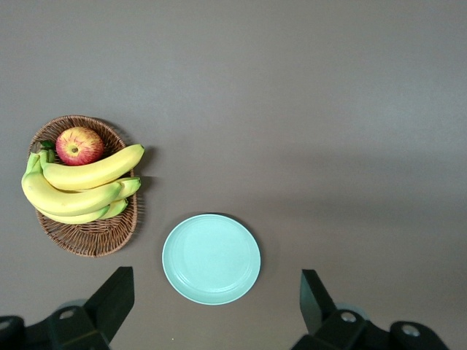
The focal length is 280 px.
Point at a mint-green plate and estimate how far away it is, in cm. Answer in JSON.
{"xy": [211, 258], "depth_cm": 58.9}
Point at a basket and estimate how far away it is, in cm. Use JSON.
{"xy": [101, 237], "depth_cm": 57.9}
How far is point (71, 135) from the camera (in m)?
0.489
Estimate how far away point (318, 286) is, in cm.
12.8
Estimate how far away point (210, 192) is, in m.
0.566
